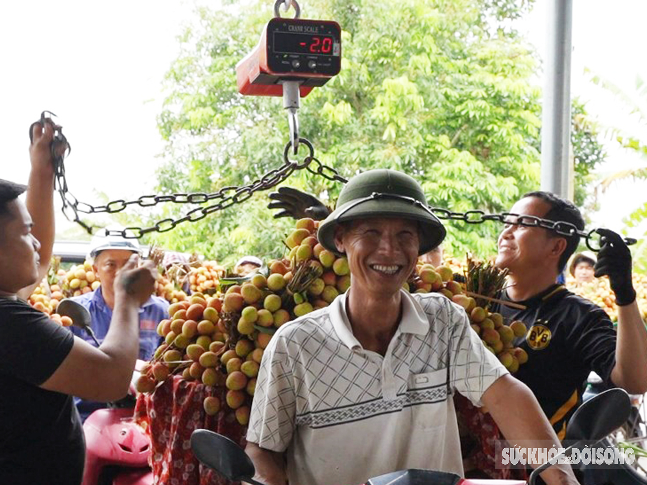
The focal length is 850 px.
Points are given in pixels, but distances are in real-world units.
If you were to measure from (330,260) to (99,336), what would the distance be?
2.00m

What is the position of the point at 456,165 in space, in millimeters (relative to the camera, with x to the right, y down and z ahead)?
(1685, -982, 10856)

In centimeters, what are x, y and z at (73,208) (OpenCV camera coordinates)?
(-74, -10, 252)

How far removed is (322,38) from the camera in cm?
276

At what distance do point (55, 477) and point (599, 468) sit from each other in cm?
218

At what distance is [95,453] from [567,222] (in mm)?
2086

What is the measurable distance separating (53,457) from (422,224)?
1107mm

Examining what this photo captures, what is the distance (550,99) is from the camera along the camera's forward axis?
13.9ft

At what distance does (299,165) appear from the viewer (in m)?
2.81

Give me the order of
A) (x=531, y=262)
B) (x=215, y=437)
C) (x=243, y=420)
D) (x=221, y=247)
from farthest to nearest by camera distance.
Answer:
(x=221, y=247) → (x=531, y=262) → (x=243, y=420) → (x=215, y=437)

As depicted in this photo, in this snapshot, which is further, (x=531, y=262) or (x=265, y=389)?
(x=531, y=262)

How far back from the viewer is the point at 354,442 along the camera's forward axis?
1978mm

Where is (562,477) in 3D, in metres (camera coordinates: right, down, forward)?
(0.51, 0.50, 1.82)

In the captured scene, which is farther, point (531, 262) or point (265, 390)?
point (531, 262)

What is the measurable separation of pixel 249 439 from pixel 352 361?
31cm

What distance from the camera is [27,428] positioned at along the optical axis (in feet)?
6.90

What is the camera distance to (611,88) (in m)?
12.2

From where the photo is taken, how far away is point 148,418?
9.03 feet

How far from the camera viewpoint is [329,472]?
1981mm

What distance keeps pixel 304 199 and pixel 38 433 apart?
1213 mm

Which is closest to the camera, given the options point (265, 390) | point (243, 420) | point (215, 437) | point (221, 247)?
point (215, 437)

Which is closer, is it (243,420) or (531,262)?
(243,420)

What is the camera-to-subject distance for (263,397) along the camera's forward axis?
6.64 ft
